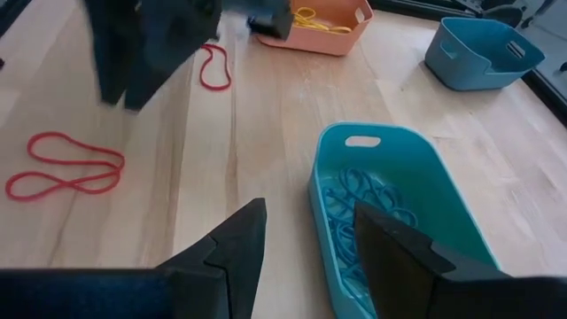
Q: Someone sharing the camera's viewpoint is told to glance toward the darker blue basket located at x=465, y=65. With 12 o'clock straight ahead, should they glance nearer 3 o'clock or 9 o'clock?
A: 3 o'clock
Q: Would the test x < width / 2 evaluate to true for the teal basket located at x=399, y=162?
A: No
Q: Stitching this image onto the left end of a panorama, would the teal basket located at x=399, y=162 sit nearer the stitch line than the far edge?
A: Yes
